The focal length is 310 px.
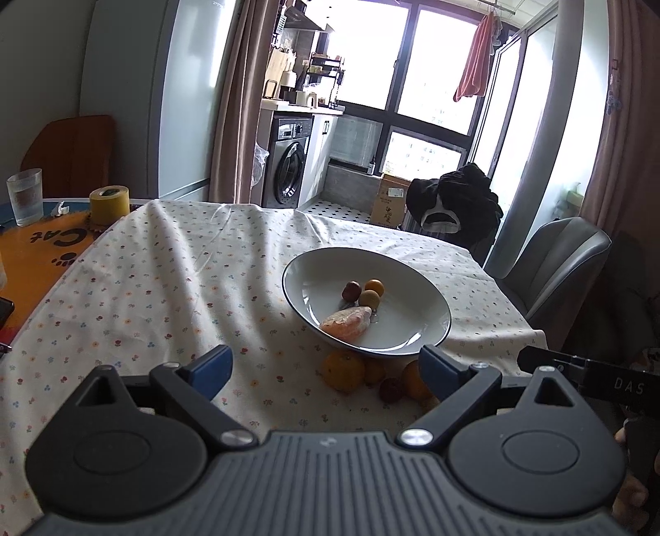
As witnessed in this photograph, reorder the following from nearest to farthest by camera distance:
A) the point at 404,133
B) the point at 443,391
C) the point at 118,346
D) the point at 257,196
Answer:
1. the point at 443,391
2. the point at 118,346
3. the point at 257,196
4. the point at 404,133

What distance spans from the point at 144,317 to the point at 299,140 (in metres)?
1.869

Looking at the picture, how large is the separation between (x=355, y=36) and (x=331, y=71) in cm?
47.3

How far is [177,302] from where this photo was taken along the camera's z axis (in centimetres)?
31.4

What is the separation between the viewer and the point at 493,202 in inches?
46.00

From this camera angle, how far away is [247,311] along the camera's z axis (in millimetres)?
340

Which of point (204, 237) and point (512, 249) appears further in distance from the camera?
point (512, 249)

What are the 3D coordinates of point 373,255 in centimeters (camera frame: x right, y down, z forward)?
(6.9, -2.8, 43.7)

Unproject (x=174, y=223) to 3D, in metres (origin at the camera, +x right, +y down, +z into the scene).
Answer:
(-0.259, -0.087, 0.474)

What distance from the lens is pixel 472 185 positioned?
3.937ft

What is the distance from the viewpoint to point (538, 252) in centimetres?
109.3

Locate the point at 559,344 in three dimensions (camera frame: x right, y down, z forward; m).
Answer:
(1.068, 0.320, 1.081)

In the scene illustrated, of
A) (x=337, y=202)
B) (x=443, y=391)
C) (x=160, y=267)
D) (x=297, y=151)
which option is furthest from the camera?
(x=337, y=202)

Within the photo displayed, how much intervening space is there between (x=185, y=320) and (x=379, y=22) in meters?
3.088

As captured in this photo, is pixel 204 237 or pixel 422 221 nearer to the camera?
pixel 204 237

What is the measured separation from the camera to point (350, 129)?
2741mm

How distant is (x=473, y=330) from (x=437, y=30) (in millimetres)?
2895

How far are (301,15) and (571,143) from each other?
70.11 inches

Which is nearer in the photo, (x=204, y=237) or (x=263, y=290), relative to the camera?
(x=263, y=290)

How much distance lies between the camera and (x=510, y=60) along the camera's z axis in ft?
5.076

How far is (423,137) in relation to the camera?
100.40 inches

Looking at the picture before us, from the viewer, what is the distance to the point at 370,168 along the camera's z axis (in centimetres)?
277.8

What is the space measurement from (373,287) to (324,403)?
0.179 metres
